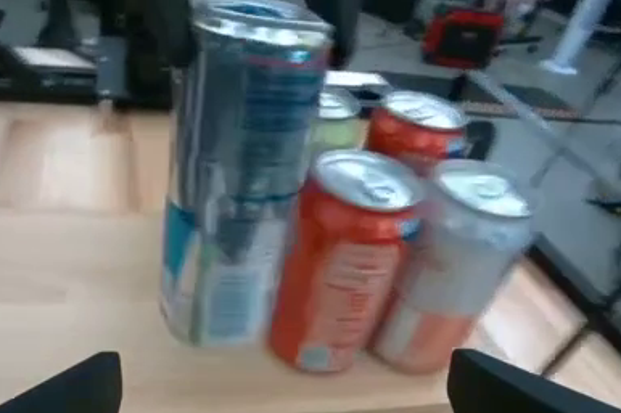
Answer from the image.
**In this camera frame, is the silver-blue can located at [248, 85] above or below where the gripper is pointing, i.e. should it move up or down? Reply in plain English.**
Camera frame says up.

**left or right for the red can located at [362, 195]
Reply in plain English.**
For the red can located at [362, 195], it's right.

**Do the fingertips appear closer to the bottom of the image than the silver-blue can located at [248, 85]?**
Yes.

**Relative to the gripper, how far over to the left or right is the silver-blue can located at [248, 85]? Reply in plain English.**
Should be 0.009 m to the left.

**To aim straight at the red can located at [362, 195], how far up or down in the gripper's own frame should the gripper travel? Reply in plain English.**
Should be 0.005 m up.

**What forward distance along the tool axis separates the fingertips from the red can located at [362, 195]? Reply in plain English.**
That'd be 0.158 m.

